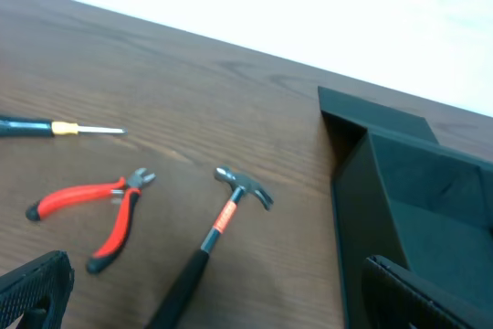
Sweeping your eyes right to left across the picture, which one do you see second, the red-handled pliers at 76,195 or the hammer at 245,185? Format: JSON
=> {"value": "the red-handled pliers"}
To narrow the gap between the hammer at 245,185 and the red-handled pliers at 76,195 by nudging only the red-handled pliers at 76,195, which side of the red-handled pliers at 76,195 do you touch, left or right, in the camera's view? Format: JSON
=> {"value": "left"}
